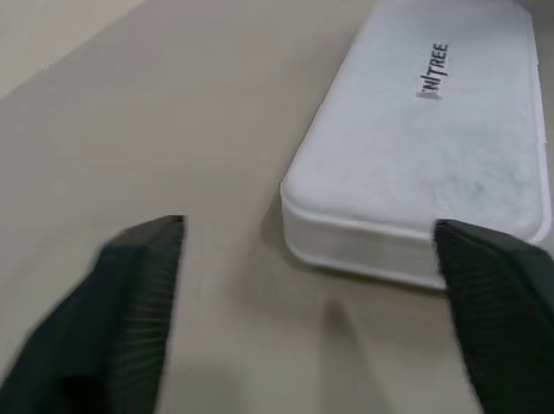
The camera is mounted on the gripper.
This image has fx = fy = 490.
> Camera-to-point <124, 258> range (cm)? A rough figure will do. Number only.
8
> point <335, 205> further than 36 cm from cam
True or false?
false
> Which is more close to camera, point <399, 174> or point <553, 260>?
point <553, 260>
